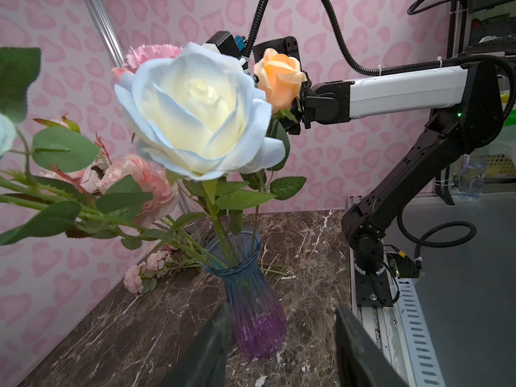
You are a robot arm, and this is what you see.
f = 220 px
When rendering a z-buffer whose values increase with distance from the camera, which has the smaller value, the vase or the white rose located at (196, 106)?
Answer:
The white rose
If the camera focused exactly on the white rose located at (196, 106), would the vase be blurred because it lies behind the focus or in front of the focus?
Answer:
Behind the focus
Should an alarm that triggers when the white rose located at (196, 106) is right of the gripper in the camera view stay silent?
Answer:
Yes
